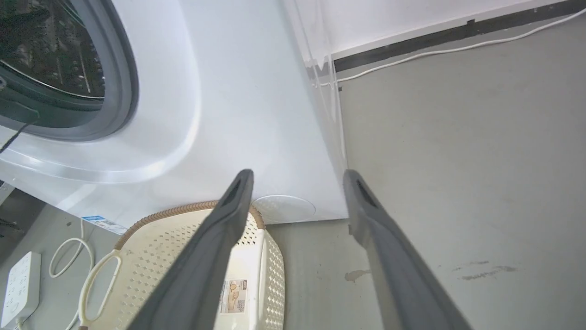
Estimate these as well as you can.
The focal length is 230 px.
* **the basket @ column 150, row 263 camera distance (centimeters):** 43.8
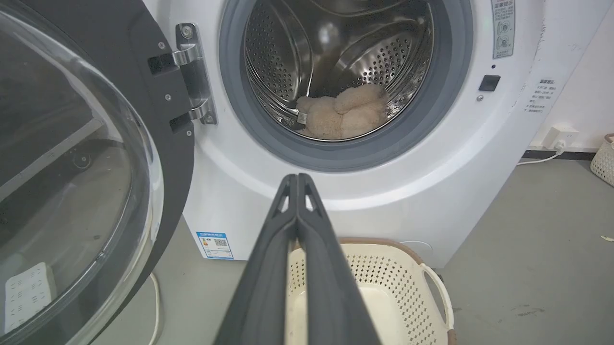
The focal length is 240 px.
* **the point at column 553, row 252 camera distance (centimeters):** 63.1
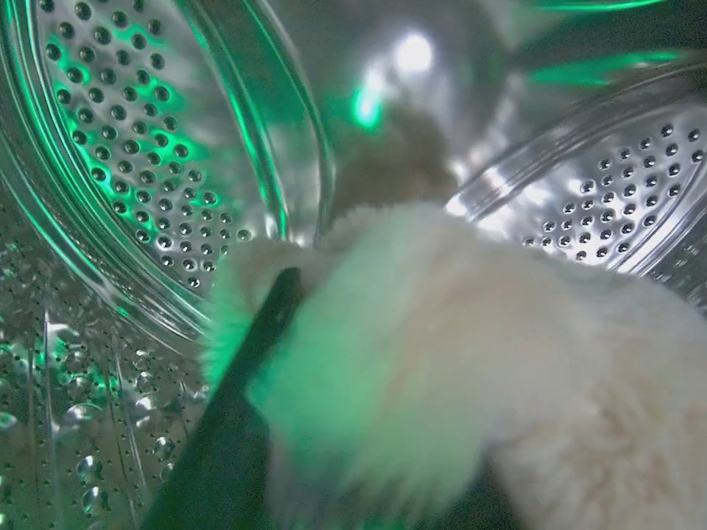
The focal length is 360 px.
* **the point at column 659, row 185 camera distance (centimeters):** 26.9
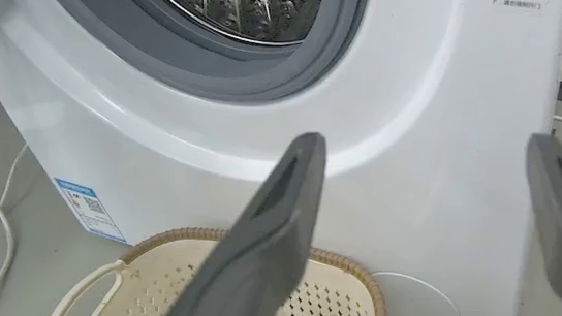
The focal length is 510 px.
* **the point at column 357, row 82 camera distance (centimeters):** 39.7
